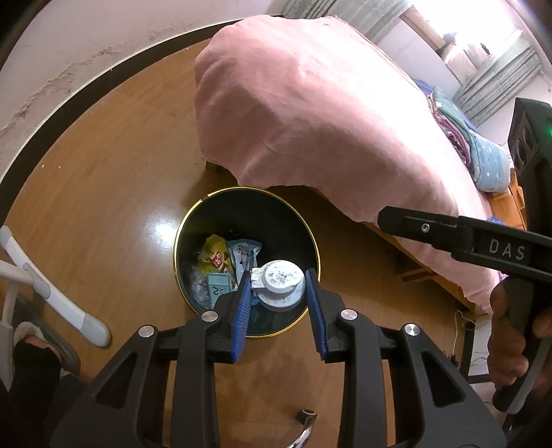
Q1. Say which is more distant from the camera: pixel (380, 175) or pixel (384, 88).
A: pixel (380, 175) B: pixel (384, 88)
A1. B

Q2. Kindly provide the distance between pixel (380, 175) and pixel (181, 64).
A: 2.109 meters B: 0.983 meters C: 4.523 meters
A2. B

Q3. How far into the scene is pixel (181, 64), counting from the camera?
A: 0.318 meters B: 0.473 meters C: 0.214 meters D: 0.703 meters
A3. D

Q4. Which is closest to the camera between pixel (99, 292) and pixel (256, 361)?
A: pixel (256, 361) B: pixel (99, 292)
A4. B

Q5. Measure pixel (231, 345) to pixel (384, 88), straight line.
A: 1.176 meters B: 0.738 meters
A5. B

